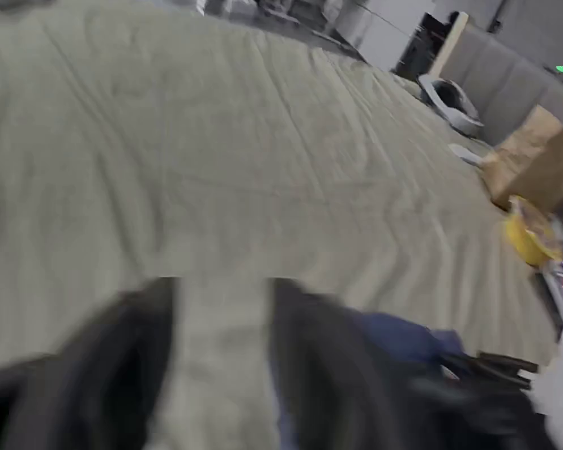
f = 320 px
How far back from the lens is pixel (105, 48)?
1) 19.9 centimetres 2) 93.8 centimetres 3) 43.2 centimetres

3

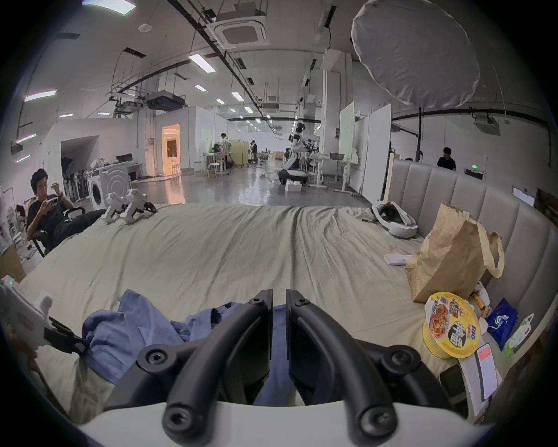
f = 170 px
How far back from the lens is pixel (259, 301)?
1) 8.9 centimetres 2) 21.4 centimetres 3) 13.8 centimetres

1

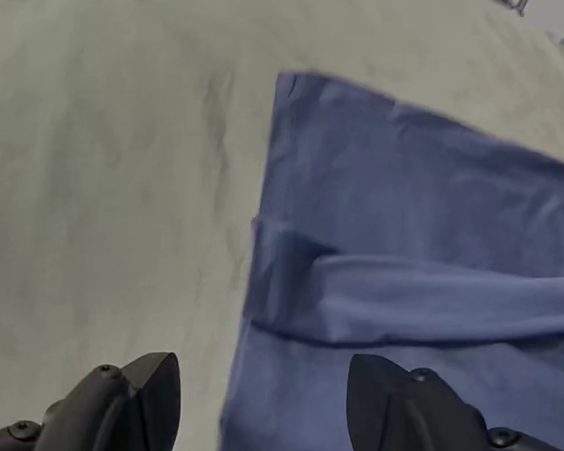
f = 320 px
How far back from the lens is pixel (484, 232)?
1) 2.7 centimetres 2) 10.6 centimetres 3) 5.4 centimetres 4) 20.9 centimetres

4

